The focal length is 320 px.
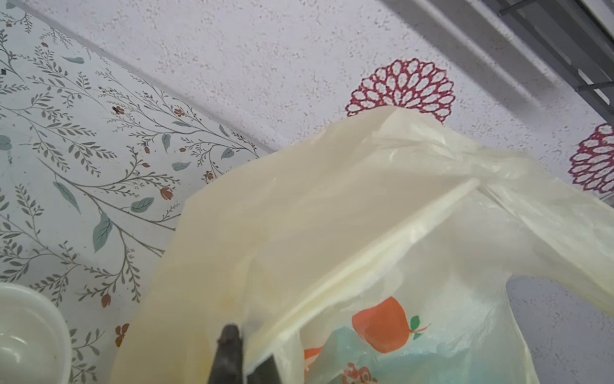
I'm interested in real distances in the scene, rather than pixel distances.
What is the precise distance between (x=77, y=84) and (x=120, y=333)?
0.938 feet

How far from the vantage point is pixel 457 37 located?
0.482 meters

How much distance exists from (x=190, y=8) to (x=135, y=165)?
22.8 centimetres

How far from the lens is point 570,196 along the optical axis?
0.583 ft

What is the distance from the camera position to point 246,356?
0.081 m

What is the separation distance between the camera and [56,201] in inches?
10.61

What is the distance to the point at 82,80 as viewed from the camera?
358 millimetres

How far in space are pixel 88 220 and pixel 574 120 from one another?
2.309 ft

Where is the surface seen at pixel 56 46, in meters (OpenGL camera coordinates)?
(-0.330, 0.179, -0.357)

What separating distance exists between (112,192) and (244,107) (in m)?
0.276

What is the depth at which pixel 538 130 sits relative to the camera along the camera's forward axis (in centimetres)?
59.3

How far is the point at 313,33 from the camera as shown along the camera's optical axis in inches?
18.10

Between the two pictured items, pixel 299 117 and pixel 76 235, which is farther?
pixel 299 117

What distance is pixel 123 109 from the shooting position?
379mm

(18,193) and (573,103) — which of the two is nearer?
(18,193)

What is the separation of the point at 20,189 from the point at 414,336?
1.152ft

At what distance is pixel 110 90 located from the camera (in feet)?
1.244

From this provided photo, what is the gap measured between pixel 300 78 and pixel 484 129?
0.322 meters

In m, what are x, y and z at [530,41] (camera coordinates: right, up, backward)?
(0.242, 0.158, -0.391)

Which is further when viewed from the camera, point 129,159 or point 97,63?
point 97,63

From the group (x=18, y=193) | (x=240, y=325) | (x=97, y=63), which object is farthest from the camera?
(x=97, y=63)

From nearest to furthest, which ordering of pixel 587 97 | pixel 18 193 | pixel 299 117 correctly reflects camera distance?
pixel 18 193 → pixel 587 97 → pixel 299 117

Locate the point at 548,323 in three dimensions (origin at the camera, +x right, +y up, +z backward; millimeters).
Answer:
(466, -236, -762)
